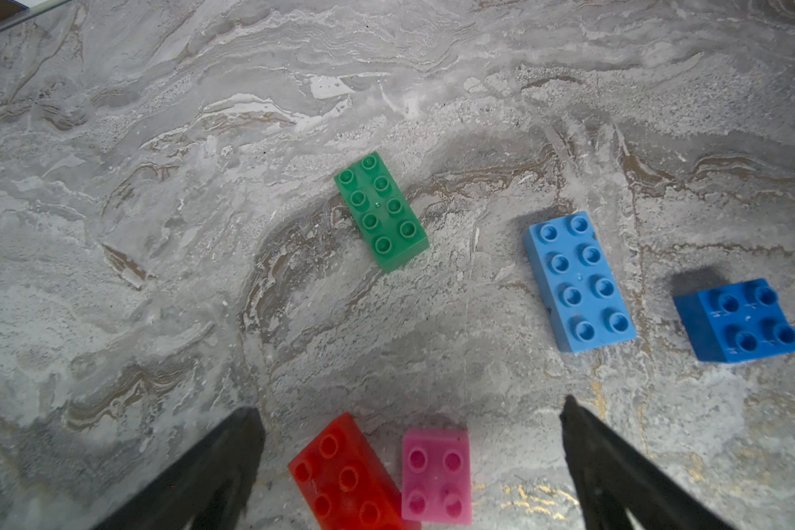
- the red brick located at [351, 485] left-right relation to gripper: left
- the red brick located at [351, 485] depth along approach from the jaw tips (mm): 24
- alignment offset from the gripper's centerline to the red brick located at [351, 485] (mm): 28 left, then 73 down
